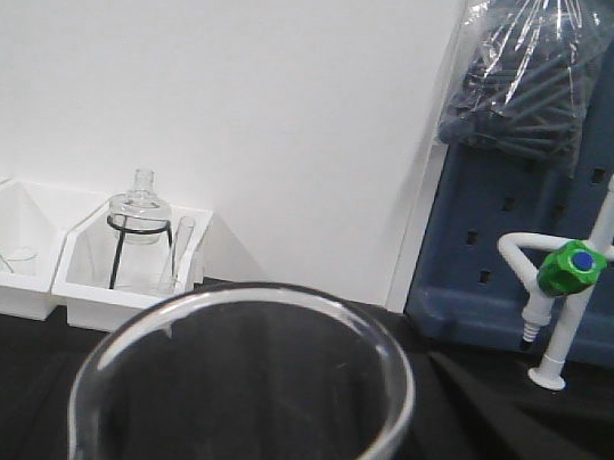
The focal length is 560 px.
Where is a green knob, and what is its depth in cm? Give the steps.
Location: (570, 269)
Edges: (557, 249), (583, 289)
Size in the image = √((583 − 557)² + (289 − 249)²) = 48 px
Physical size ≈ 3.9 cm
Depth = focal length × physical size / size in the image = 560 × 3.9 / 48 = 45.5 cm
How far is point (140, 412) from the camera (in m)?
0.10
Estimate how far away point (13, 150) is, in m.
0.85
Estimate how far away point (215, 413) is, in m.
0.11
